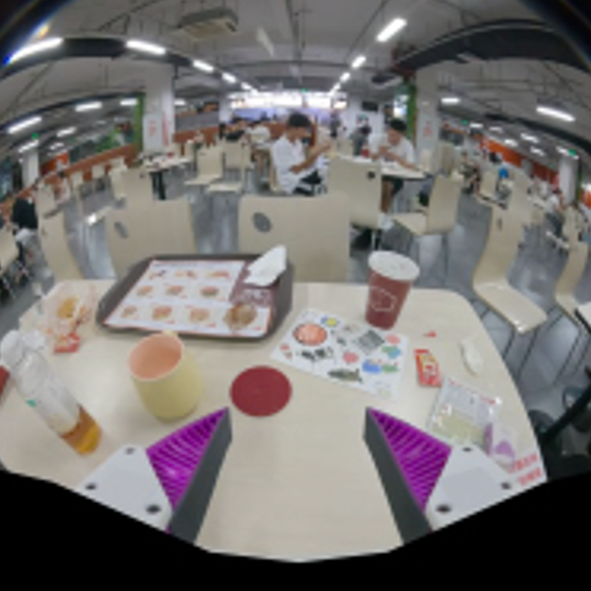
camera-to-printed leaflet at pixel x=347, y=351 distance - 461 millimeters
the beige table at pixel x=300, y=481 depth value - 278 millimeters
the red paper cup at pixel x=389, y=290 depth value - 453 millimeters
the point at x=297, y=462 depth (from camera) - 300 millimeters
the point at x=535, y=281 or the point at x=258, y=443 farther away - the point at x=535, y=281
the point at x=100, y=179 observed depth - 5204 millimeters
measured depth of the point at x=258, y=401 - 374 millimeters
